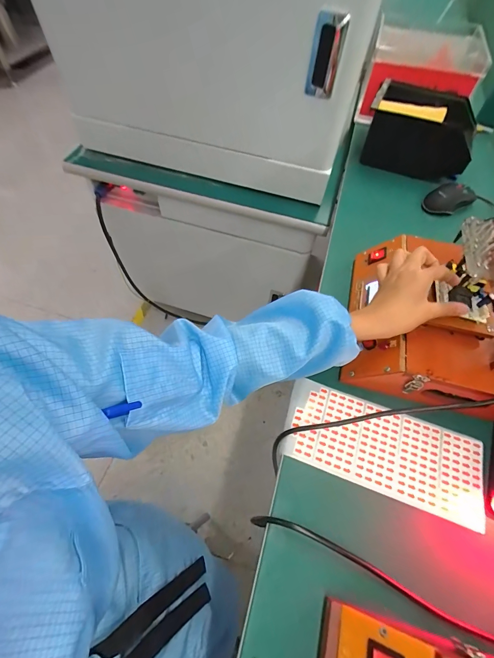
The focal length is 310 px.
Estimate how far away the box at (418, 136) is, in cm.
69.6
